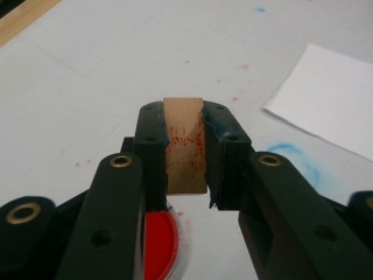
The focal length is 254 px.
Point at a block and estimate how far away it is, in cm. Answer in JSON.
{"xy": [186, 145], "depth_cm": 10.5}
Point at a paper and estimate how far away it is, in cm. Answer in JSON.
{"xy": [353, 105], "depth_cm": 23.1}
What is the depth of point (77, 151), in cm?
25.0
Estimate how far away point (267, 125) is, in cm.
23.6
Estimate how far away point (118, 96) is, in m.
0.277
